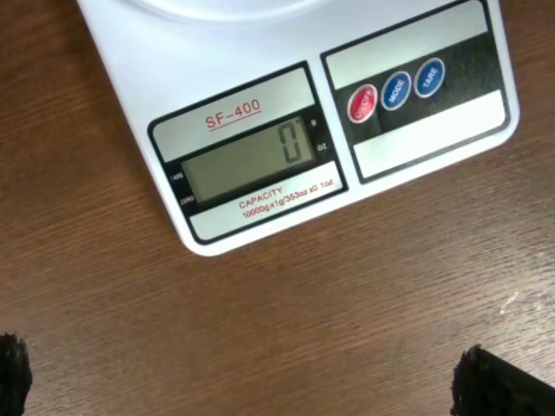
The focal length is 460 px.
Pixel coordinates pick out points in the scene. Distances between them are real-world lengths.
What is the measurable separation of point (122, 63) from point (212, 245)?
3.19 inches

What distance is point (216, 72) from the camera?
176 mm

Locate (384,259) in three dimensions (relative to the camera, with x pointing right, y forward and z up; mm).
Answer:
(50, 217, -24)

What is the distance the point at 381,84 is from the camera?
18.5 cm

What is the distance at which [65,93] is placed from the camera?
0.633ft

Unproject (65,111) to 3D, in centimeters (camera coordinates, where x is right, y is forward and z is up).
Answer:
(-9.3, 19.4, 4.2)

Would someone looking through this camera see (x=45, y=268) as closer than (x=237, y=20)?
No

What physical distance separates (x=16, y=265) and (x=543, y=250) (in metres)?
0.25

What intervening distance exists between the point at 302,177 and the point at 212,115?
4.4 centimetres

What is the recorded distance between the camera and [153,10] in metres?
0.16

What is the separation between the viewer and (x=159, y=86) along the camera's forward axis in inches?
6.86

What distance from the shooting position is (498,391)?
0.09 metres

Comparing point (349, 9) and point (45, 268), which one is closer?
point (349, 9)

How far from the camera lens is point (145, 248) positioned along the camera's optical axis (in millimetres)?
206

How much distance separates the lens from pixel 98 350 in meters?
0.21

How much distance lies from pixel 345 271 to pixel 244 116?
87 mm

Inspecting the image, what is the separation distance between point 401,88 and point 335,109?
28 millimetres

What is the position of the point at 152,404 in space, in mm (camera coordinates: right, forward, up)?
(-61, 217, -95)

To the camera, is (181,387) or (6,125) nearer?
(6,125)

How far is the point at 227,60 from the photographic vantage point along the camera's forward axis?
0.17 metres

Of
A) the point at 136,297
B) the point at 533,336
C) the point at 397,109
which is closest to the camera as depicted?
the point at 397,109

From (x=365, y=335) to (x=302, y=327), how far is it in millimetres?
31

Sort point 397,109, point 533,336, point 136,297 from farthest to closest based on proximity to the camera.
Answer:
point 533,336 > point 136,297 > point 397,109
